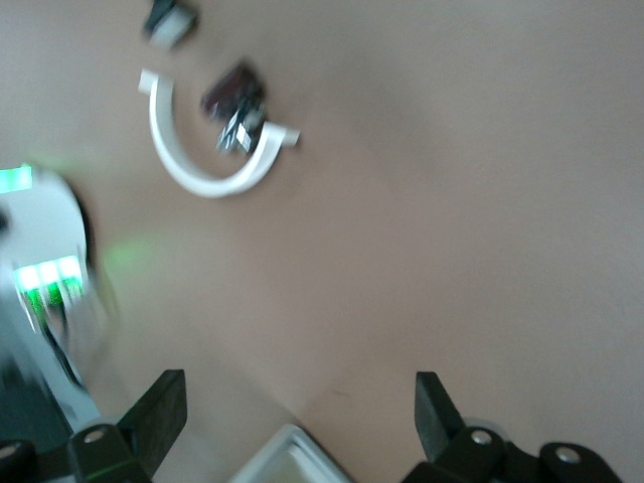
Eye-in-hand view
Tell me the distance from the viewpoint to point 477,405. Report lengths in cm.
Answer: 34.4
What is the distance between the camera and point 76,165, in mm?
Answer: 538
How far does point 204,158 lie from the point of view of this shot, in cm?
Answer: 42.8
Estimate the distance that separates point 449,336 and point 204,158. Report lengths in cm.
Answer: 31.1
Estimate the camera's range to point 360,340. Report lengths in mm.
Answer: 386
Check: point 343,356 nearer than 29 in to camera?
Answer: yes
